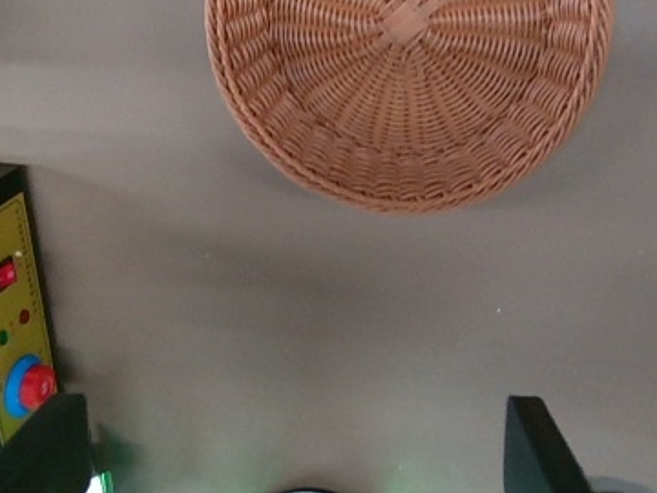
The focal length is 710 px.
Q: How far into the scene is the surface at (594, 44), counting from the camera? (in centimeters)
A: 48.0 cm.
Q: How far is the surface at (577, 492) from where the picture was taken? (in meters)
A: 0.116 m.
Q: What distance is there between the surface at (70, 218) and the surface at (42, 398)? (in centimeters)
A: 18.0 cm.
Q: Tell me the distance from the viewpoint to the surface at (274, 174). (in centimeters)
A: 62.7 cm.
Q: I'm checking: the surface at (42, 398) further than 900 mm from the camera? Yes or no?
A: No.
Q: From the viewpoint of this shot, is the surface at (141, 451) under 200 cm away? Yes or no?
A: Yes.
